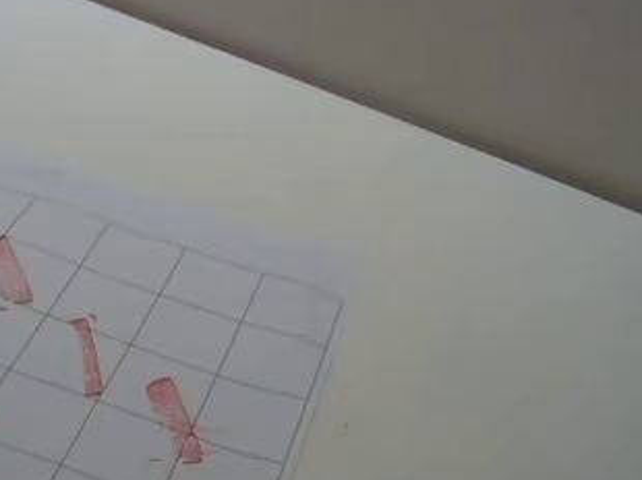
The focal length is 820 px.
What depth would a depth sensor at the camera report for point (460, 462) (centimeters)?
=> 32.5 centimeters
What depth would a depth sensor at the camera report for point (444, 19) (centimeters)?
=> 44.3 centimeters
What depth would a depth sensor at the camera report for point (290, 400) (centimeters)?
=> 32.8 centimeters
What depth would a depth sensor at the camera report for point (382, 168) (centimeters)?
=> 44.2 centimeters
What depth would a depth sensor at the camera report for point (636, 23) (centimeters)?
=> 41.4 centimeters
